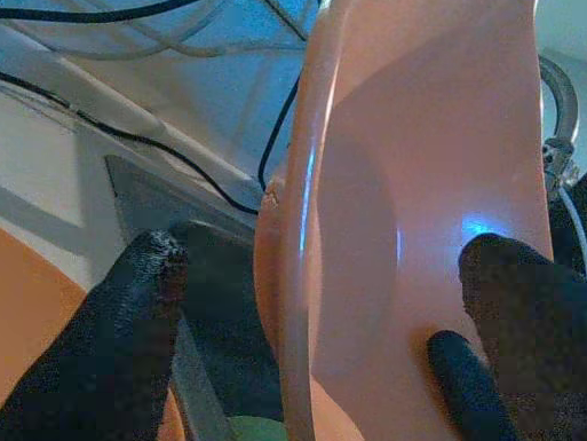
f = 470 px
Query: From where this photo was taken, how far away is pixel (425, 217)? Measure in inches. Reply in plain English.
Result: From where the picture was taken, pixel (425, 217) is about 8.0 in away.
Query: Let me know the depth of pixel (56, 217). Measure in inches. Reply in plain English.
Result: Looking through the camera, pixel (56, 217) is about 10.4 in away.
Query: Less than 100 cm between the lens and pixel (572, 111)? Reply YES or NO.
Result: YES
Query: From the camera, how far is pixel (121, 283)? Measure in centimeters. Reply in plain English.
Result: The camera is separated from pixel (121, 283) by 7.6 cm.
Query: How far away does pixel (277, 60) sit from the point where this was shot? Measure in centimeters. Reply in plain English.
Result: Pixel (277, 60) sits 48.6 cm from the camera.
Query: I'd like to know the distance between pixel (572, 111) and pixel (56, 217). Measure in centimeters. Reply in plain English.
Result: The distance from pixel (572, 111) to pixel (56, 217) is 42.4 cm.
